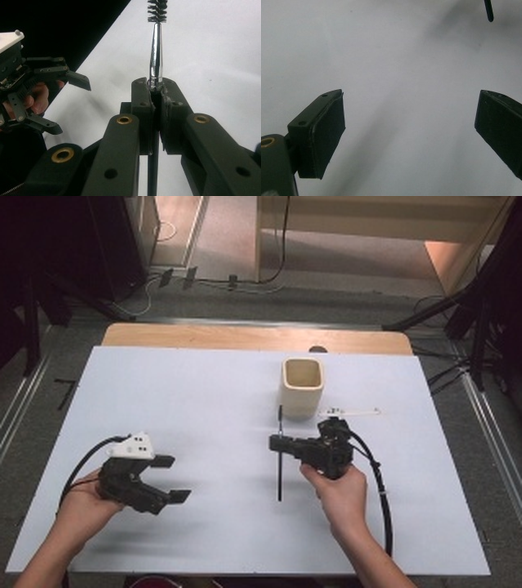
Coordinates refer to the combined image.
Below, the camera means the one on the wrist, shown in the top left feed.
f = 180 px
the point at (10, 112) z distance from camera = 25.3 cm
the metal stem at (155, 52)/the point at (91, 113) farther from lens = the point at (91, 113)
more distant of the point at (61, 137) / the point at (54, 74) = the point at (61, 137)
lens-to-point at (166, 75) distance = 25.8 cm
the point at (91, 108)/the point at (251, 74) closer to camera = the point at (251, 74)
